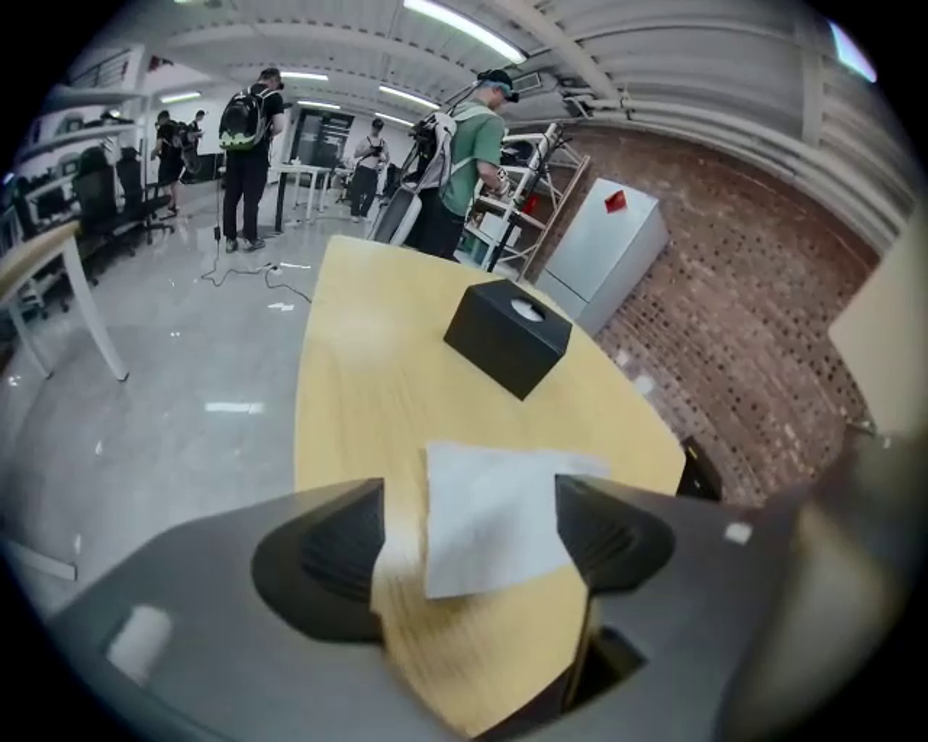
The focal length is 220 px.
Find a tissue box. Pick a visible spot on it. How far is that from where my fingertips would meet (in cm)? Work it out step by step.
Where the fingertips would meet: at (484, 472), depth ≈ 11.0 cm
Tissue box: at (514, 348), depth ≈ 21.6 cm
Ahead = object depth − fingertip depth = 21.6 − 11.0 = 10.6 cm
Right of the fingertips ≈ 3.6 cm
Down from the fingertips ≈ -7.7 cm
Distance = √(ahead² + right² + down²) = √(10.6² + 3.6² + (-7.7)²) = 13.6 cm
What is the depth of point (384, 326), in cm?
23.0
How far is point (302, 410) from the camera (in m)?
0.133
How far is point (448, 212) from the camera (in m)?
1.041
